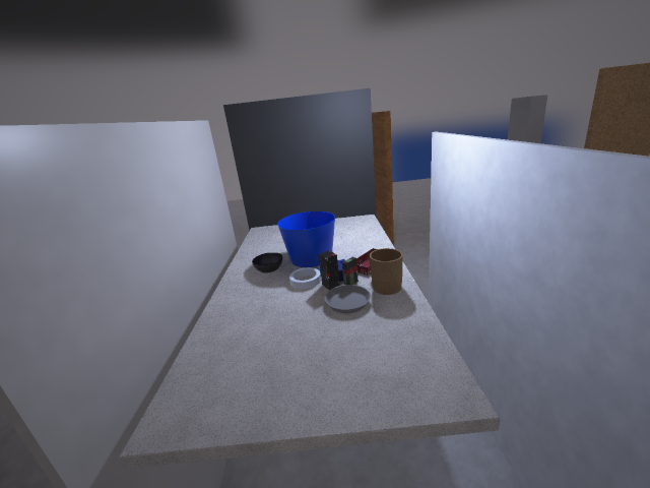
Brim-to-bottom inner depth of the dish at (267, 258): 4 cm
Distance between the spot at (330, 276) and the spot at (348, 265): 6 cm
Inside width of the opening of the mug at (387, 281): 8 cm
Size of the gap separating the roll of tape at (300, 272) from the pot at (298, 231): 4 cm
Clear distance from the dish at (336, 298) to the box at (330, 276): 3 cm
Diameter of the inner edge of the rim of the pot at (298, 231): 20 cm
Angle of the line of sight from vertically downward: 68°
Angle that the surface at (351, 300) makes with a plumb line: 90°
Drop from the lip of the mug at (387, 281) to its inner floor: 10 cm
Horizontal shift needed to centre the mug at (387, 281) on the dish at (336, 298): 13 cm
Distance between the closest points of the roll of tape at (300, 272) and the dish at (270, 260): 8 cm
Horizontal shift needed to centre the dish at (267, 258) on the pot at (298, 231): 16 cm
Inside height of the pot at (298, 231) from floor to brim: 15 cm
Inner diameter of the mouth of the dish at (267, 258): 11 cm
